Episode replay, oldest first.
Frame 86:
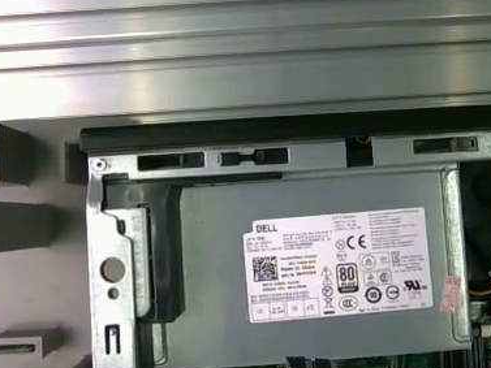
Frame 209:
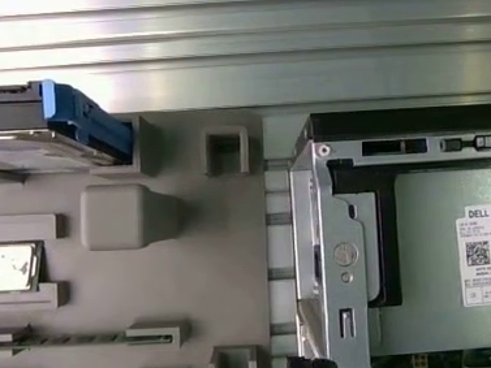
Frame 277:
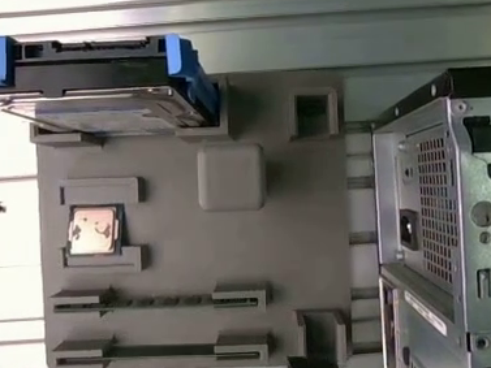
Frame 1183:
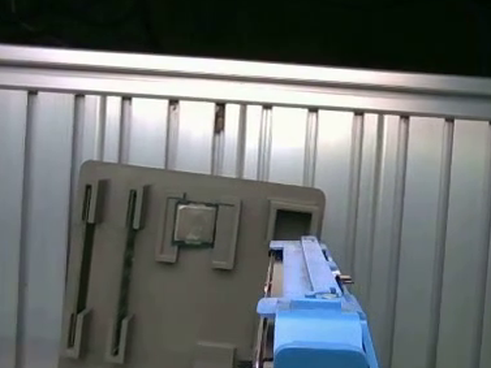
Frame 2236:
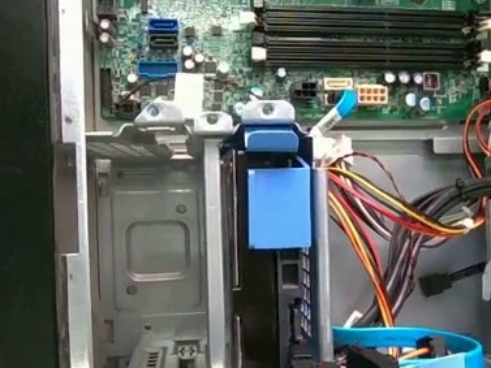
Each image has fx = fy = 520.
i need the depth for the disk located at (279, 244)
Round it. Around 17 centimetres
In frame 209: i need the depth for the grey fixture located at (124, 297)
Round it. Around 37 centimetres
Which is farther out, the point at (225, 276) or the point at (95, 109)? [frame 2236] The point at (95, 109)
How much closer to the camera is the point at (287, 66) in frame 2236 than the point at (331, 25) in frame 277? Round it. 6 centimetres
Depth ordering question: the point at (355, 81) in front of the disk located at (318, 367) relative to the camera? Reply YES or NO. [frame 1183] NO
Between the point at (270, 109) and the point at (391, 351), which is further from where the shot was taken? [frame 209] The point at (270, 109)
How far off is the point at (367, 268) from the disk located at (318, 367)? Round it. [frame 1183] Around 35 centimetres
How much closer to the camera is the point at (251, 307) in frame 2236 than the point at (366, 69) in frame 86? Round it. 21 centimetres
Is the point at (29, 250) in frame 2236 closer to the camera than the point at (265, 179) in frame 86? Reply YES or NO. YES
